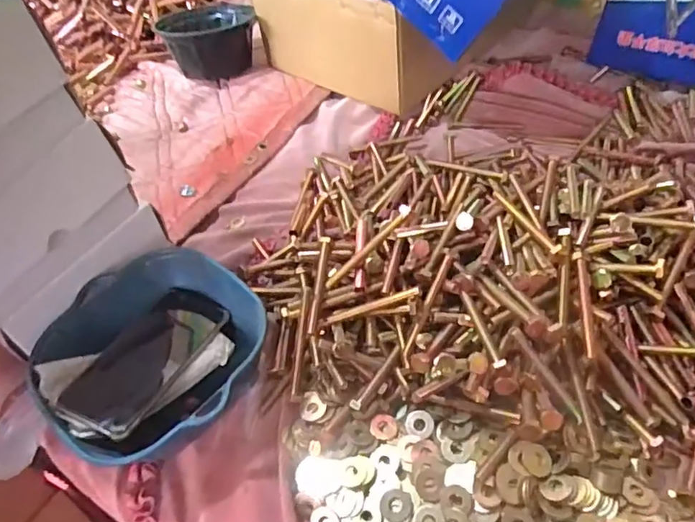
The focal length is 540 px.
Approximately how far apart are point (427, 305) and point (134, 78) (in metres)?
0.70

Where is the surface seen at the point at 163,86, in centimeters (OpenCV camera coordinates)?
(-30.0, -28.6, 88.9)

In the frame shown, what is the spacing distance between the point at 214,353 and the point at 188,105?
0.48 metres

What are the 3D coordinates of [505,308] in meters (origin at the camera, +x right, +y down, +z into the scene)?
(0.138, 0.042, 0.470)

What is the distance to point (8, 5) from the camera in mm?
389

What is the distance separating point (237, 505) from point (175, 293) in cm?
22.5

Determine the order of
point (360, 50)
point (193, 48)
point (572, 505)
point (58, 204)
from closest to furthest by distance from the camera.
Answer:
1. point (572, 505)
2. point (58, 204)
3. point (360, 50)
4. point (193, 48)

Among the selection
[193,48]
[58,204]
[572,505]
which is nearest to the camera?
[572,505]

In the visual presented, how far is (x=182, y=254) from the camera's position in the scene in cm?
52.4

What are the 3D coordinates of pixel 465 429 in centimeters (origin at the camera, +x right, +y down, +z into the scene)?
(9.9, 14.1, 45.1)

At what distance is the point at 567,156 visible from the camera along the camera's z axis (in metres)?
0.68

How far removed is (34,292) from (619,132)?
27.58 inches

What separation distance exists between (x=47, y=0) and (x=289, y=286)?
783 mm

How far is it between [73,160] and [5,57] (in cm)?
9.2

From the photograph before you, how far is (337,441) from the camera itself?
1.539ft

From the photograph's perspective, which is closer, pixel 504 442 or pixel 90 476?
pixel 504 442

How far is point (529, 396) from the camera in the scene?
0.44 m

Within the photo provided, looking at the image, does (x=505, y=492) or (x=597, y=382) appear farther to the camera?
(x=597, y=382)

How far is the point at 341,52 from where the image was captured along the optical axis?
30.13 inches

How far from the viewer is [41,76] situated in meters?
0.42

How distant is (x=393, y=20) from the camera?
668 mm

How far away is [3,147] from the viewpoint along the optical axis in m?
0.41

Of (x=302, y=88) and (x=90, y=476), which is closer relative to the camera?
(x=90, y=476)
